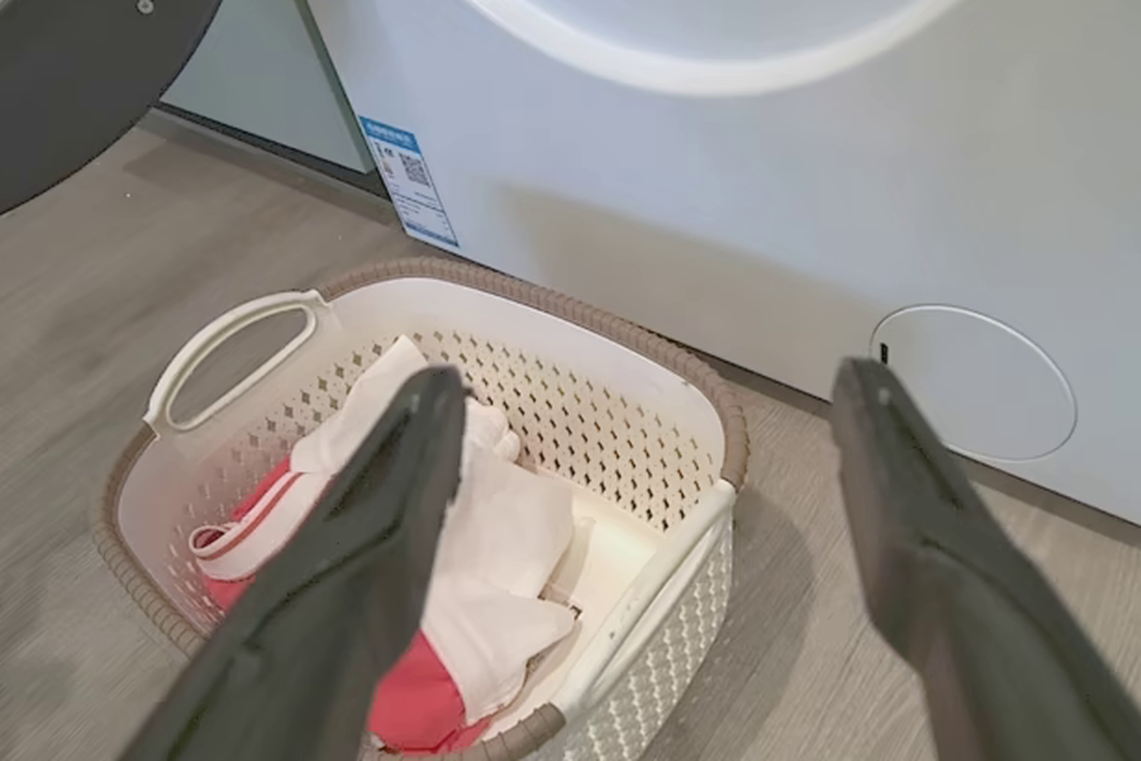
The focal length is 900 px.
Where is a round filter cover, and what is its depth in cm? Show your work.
Location: (973, 382)
Edges: (919, 306), (1043, 456)
Apparent size = √((1043 - 919)² + (456 - 306)²) = 195 px
True size ≈ 10.8 cm
Distance from the camera = focal length × true size / apparent size = 900 × 10.8 / 195 = 49.8 cm
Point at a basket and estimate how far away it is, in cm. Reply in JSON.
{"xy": [602, 723], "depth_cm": 34.0}
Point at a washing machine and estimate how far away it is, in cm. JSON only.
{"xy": [936, 39], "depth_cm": 36.4}
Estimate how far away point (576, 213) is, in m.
0.60
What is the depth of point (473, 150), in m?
0.63
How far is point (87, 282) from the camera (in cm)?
85.8
